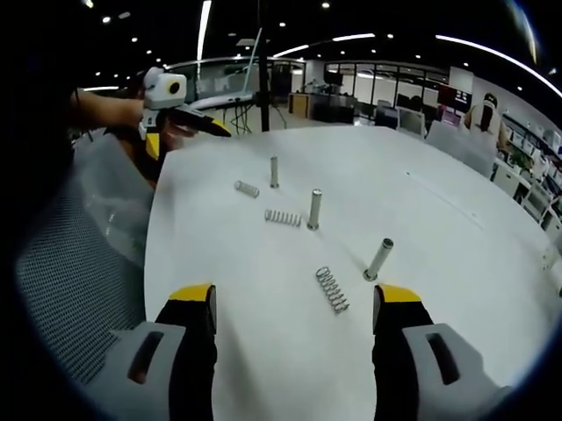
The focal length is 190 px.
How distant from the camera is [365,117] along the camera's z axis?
5006 mm

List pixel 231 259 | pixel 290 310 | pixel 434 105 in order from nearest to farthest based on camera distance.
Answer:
pixel 290 310
pixel 231 259
pixel 434 105

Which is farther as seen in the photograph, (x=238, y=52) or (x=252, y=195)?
(x=238, y=52)

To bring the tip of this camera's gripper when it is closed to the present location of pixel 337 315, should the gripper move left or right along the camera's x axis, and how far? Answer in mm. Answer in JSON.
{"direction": "right", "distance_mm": 43}

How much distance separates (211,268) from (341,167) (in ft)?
1.152

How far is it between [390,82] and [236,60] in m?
4.680

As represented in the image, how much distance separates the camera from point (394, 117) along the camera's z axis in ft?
12.369

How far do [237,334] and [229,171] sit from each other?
335 millimetres

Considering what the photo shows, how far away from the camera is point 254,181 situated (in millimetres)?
358

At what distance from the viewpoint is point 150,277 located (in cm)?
16.8

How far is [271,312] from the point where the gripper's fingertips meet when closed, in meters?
0.052

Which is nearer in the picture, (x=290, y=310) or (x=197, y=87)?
(x=290, y=310)

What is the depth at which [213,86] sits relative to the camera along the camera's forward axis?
4.371 m

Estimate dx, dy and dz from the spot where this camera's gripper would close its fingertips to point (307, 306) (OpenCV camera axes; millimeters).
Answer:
(14, 34, 36)

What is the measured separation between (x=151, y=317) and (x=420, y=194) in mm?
504

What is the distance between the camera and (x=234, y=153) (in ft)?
1.593

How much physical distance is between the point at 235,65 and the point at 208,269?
6.117m

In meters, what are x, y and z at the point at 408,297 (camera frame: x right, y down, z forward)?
(0.060, 0.045, 0.070)

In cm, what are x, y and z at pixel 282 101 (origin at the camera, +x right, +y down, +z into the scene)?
(-21.1, -348.9, 543.2)

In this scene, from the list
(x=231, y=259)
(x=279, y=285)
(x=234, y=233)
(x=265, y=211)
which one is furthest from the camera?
(x=265, y=211)

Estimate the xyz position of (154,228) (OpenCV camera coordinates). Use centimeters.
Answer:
(-21.0, 3.3, 23.7)

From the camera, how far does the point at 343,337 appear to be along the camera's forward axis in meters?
0.133

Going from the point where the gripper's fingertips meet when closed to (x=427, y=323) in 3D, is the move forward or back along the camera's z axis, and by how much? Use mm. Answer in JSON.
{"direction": "back", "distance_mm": 76}

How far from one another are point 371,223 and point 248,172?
0.879ft

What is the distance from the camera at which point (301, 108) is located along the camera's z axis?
493.2 centimetres

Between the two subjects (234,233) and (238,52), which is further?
(238,52)

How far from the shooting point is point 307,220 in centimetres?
26.7
